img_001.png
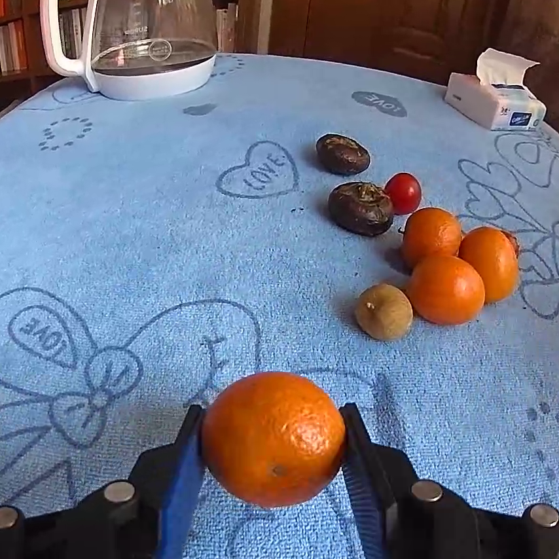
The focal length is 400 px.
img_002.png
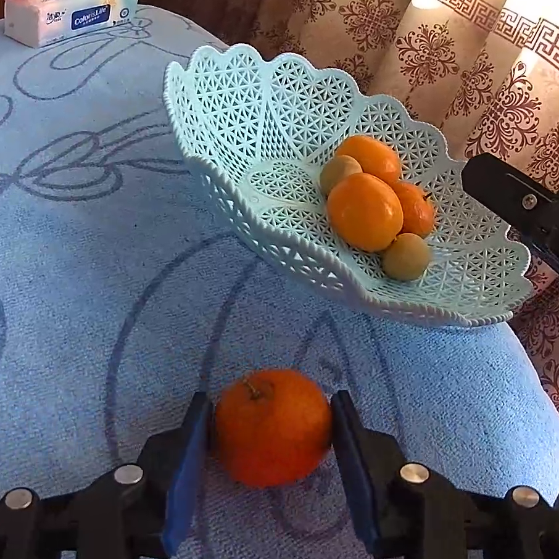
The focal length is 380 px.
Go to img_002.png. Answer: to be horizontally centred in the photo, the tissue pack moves right.
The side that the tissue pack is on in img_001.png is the right.
